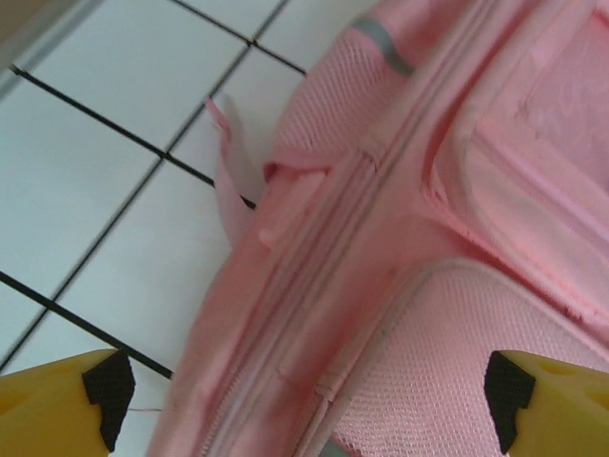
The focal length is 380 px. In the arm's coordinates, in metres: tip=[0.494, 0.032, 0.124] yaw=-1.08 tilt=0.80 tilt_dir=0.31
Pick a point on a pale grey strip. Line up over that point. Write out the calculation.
Pale grey strip: at (364, 24)
Spot straight below the gripper: (287, 364)
Offset right in the image ≈ 0.038 m
Offset up in the image ≈ 0.162 m
Image right, in the arm's axes = (cos(yaw), sin(yaw)) = (cos(-1.08), sin(-1.08)) = (0.471, -0.882)
Image up, in the arm's axes = (-sin(yaw), cos(yaw)) = (0.882, 0.471)
Move = offset right × image right + offset up × image up = 0.038 × (0.471, -0.882) + 0.162 × (0.882, 0.471) = (0.161, 0.043) m
Target = tip + move = (0.494, 0.032) + (0.161, 0.043) = (0.655, 0.075) m
Distance to move = √(0.161² + 0.043²) = 0.167 m
Lined up before moving (within 0.02 m)? 0.167 ≥ 0.02, so no
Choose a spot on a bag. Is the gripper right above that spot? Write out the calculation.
Bag: at (425, 235)
Spot straight below the gripper: (287, 364)
Offset right in the image ≈ 0.056 m
Offset up in the image ≈ 0.049 m
Image right, in the arm's axes = (cos(yaw), sin(yaw)) = (cos(-1.08), sin(-1.08)) = (0.471, -0.882)
Image up, in the arm's axes = (-sin(yaw), cos(yaw)) = (0.882, 0.471)
Move = offset right × image right + offset up × image up = 0.056 × (0.471, -0.882) + 0.049 × (0.882, 0.471) = (0.070, -0.026) m
Target = tip + move = (0.494, 0.032) + (0.070, -0.026) = (0.564, 0.006) m
Distance to move = √(0.070² + (-0.026)²) = 0.075 m
Lined up (within 0.02 m)? 0.075 ≥ 0.02, so no
